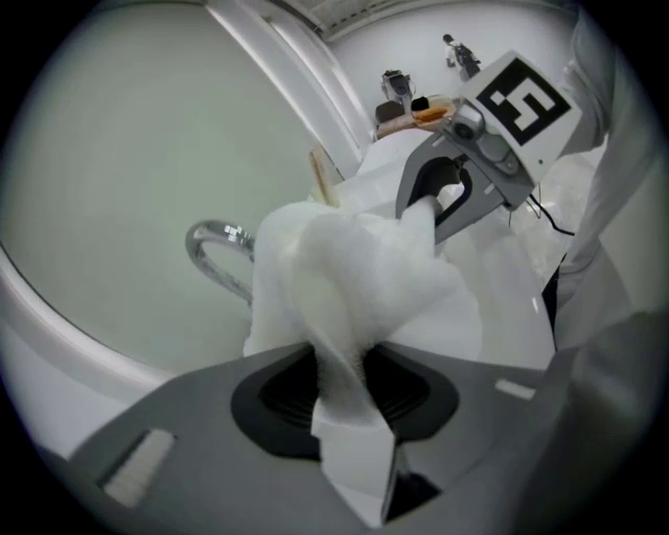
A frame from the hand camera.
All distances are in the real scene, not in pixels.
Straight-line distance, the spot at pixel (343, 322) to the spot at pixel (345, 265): 35 mm.
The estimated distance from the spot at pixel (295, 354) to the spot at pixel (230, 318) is 438 mm.
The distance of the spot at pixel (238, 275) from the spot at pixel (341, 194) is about 438 mm.
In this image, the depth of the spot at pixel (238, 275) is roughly 434 mm.
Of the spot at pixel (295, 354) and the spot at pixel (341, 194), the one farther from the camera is the spot at pixel (341, 194).
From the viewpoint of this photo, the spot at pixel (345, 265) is 95 mm away.
